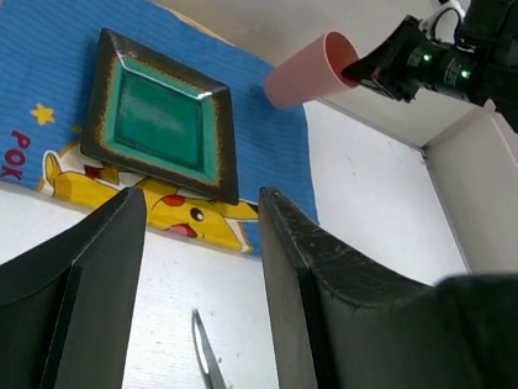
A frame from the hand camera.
Input: If the image is split into two equal columns numbered 0 and 1 from the right, which holds the square green plate at <160, 117>, column 0 or column 1?
Output: Column 1.
Input: If arms enter from the left and right edges of the photo and the nearer arm always does the grasp, should the left arm take the blue placemat at <21, 120>?
Output: Yes.
